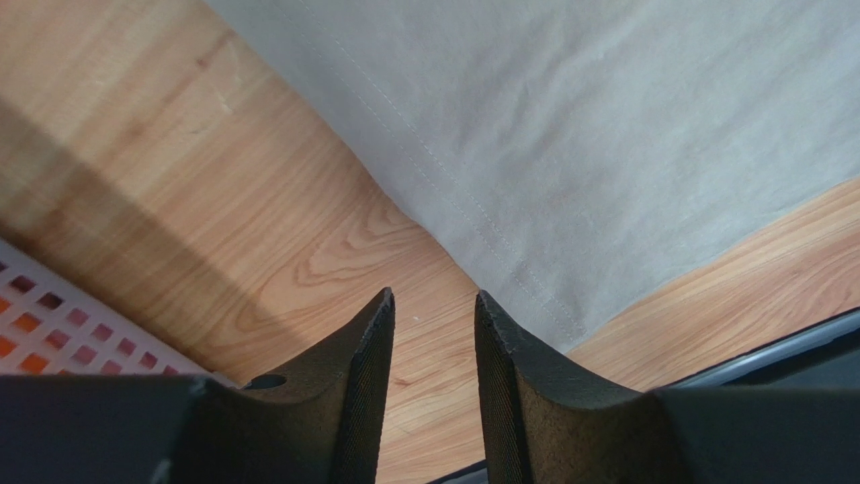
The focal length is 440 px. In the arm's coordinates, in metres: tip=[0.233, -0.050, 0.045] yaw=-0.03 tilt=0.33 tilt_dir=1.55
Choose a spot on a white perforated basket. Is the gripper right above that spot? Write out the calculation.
White perforated basket: pixel (64, 333)
Where the gripper would land: (435, 245)
Offset right in the picture ≈ -0.137 m
Offset up in the picture ≈ -0.019 m
Picture right, in the arm's axes = (cos(yaw), sin(yaw)) = (cos(-0.03), sin(-0.03)) = (1.000, -0.030)
Picture up, in the arm's axes = (-sin(yaw), cos(yaw)) = (0.030, 1.000)
Move = offset right × picture right + offset up × picture up = -0.137 × (1.000, -0.030) + (-0.019) × (0.030, 1.000) = (-0.138, -0.015) m
Target = tip + move = (0.233, -0.050) + (-0.138, -0.015) = (0.095, -0.065) m
Distance to move = √((-0.138)² + (-0.015)²) = 0.139 m
Lined up (within 0.02 m)? 0.139 ≥ 0.02, so no
